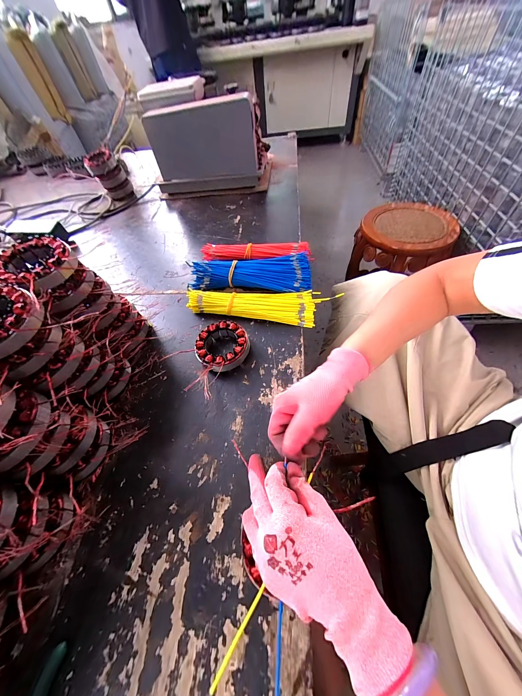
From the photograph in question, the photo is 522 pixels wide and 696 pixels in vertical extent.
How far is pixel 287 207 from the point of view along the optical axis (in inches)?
27.14

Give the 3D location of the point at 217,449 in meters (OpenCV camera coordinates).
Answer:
(-0.059, 0.138, 0.333)

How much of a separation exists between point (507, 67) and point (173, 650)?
1.475 m

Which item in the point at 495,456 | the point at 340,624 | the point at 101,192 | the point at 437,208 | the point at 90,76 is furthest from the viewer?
the point at 90,76

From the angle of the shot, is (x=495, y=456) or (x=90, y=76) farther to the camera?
(x=90, y=76)

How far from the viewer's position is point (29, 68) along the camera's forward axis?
50.44 inches

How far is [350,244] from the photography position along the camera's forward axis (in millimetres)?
1462

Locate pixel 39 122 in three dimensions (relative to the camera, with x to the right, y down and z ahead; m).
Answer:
(-1.099, -1.119, 1.208)

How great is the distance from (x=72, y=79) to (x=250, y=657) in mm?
2744

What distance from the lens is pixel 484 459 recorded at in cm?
31.8

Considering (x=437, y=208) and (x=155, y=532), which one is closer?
(x=155, y=532)

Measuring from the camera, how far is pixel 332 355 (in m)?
0.303

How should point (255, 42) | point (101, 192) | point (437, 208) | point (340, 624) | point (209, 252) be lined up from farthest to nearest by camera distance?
point (255, 42) → point (437, 208) → point (101, 192) → point (209, 252) → point (340, 624)

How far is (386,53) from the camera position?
1.591 metres

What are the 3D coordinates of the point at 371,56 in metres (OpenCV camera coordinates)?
(0.791, -2.078, 1.737)

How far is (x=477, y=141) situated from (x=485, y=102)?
0.109 m

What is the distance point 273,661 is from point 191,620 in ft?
0.273

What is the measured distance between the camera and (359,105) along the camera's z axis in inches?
79.43

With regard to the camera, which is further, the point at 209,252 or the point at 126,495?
the point at 209,252

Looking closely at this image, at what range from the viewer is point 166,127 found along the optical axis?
0.721m

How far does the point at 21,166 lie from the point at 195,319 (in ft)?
4.148

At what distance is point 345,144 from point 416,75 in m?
1.004

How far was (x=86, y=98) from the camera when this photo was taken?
5.551 feet
